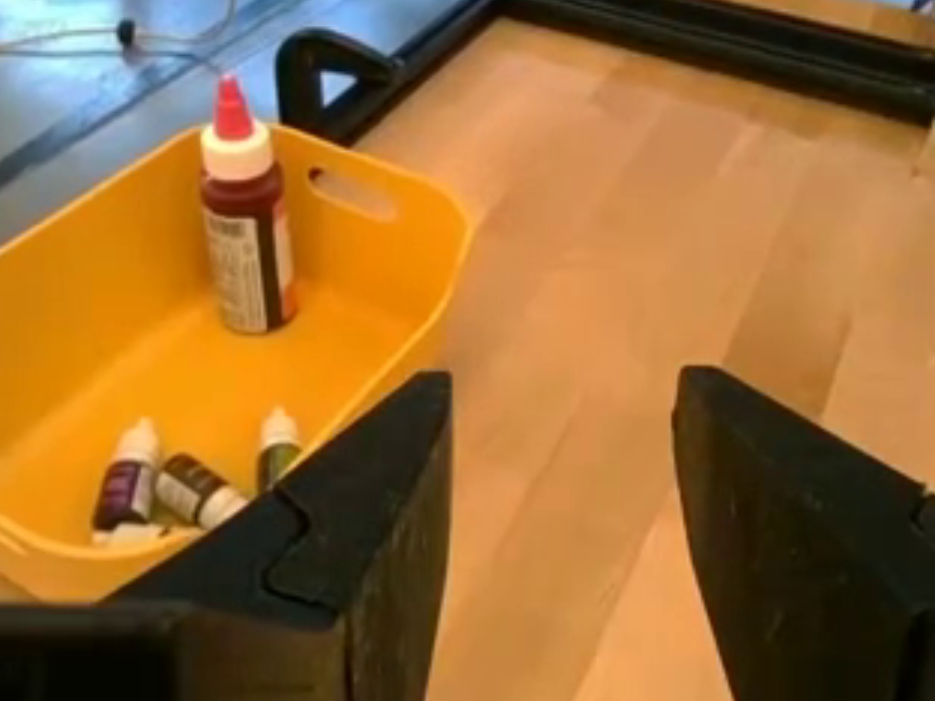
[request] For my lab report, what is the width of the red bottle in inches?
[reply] about 1.3 in
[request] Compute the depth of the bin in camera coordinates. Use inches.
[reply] about 15.8 in
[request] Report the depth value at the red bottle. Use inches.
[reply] about 16.0 in
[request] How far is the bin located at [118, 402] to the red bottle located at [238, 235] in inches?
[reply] about 3.4 in
